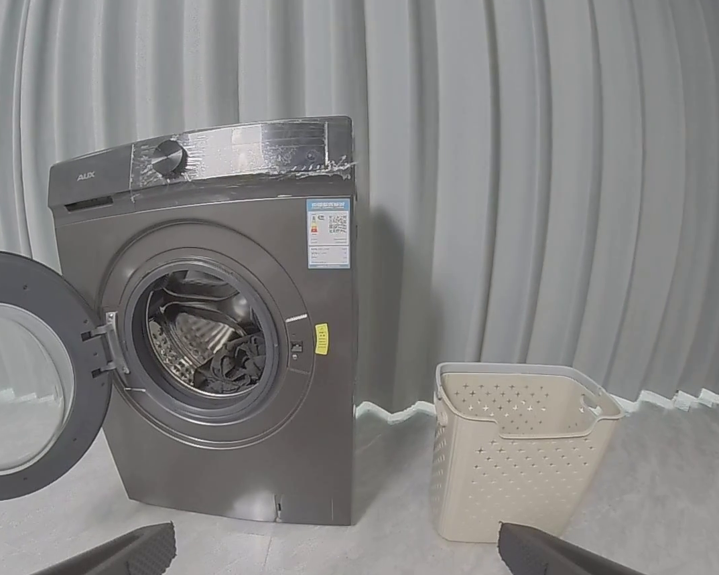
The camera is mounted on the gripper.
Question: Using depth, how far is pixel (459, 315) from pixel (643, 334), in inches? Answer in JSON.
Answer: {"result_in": 31.0}

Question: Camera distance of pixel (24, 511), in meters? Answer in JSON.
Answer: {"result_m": 0.570}

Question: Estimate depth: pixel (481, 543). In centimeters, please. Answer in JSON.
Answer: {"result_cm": 63.8}

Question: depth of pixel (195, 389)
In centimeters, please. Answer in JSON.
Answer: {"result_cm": 69.6}

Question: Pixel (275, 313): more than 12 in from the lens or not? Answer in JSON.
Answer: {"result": true}

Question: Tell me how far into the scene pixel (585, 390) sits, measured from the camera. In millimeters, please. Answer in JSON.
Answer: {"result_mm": 731}

